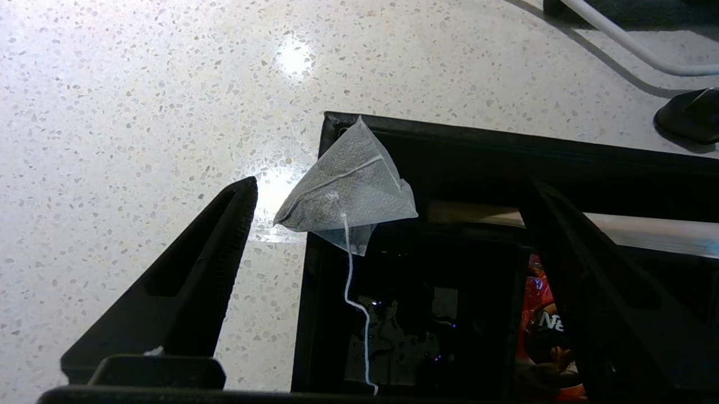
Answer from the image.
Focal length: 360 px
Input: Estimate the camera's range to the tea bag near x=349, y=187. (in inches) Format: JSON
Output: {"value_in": 4.6}
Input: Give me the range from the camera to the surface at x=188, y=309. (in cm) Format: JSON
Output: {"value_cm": 7.2}
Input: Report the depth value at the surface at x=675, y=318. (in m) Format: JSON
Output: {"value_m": 0.070}
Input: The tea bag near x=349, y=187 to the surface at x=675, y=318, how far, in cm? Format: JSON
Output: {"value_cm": 8.5}
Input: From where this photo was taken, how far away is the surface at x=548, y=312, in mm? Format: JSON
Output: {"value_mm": 164}
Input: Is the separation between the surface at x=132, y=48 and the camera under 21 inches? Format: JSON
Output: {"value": true}
